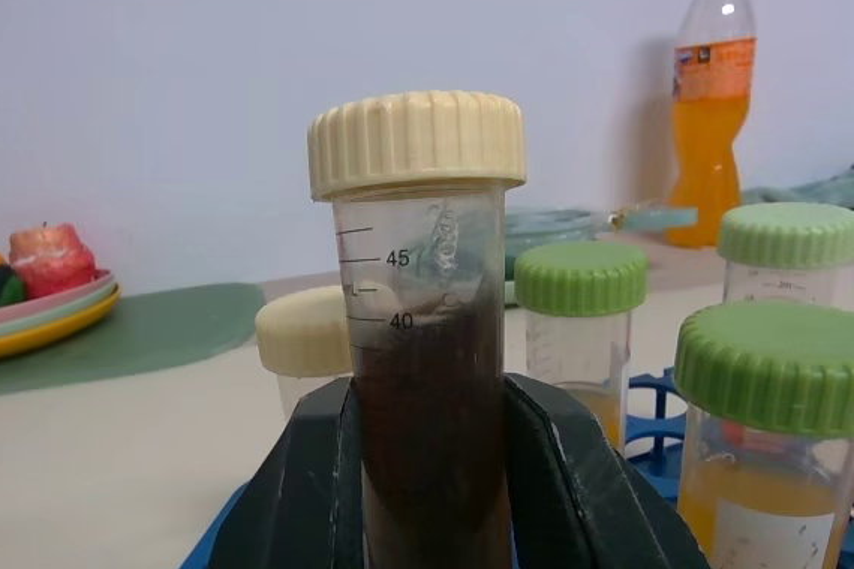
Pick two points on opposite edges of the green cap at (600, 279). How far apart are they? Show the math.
True size ≈ 3.4 cm
Opposite edges: (516, 279), (646, 279)
Size in pixels = 646 − 516 = 130 px
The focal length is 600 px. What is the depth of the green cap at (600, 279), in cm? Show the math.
Distance from the camera = focal length × true size / size in pixels = 600 × 3.4 / 130 = 15.7 cm
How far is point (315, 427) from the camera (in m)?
0.079
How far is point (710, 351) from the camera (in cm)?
10.7
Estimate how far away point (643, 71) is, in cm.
58.3
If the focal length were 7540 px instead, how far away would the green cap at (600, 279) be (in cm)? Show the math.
Distance from the camera = focal length × true size / size in pixels = 7540 × 3.4 / 130 = 197.2 cm
